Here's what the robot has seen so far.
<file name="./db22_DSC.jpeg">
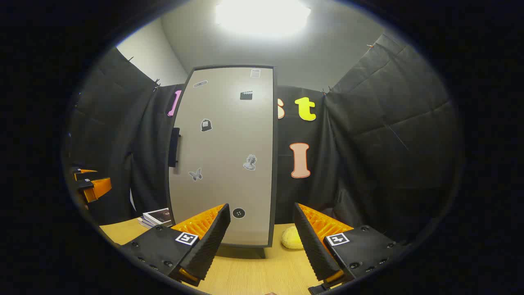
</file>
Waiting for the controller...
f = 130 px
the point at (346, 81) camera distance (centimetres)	70.7
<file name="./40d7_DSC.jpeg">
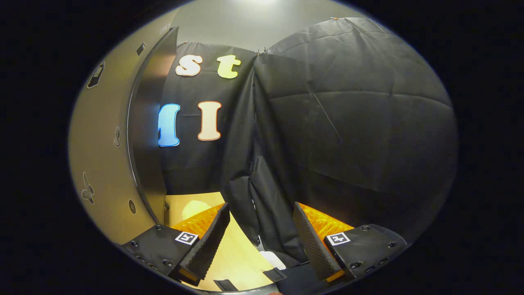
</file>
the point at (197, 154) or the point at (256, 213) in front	point at (197, 154)
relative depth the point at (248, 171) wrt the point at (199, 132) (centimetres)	20.7
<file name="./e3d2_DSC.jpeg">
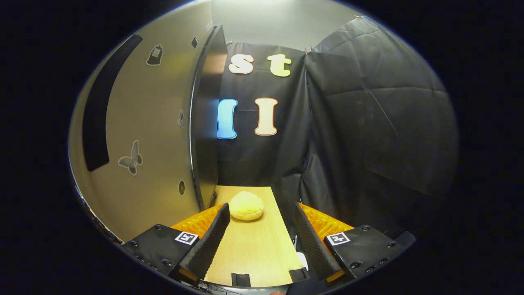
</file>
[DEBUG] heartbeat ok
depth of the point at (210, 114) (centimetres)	46.3
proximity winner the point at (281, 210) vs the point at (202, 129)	point at (202, 129)
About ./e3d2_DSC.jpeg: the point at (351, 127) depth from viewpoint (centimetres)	49.7
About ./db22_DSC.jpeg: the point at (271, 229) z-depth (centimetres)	38.0
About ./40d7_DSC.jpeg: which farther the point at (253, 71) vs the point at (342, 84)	point at (253, 71)
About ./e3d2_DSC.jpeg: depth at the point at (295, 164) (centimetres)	96.9
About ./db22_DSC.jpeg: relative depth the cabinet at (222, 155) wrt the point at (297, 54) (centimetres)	-103.0
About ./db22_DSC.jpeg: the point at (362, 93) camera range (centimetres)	54.7
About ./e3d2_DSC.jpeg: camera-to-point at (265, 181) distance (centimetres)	98.9
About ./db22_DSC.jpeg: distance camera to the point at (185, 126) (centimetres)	40.5
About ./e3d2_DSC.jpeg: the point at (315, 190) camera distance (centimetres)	81.4
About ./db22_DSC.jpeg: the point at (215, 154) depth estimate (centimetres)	40.1
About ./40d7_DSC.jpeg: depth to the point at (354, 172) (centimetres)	37.3
